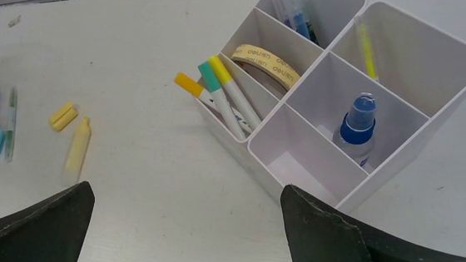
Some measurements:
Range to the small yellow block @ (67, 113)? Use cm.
46.7 cm
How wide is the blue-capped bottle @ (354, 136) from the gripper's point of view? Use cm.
2.5 cm
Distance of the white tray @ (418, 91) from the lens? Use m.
0.270 m
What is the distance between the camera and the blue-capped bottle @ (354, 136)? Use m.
0.242 m
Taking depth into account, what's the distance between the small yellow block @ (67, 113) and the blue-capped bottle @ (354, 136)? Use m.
0.382 m
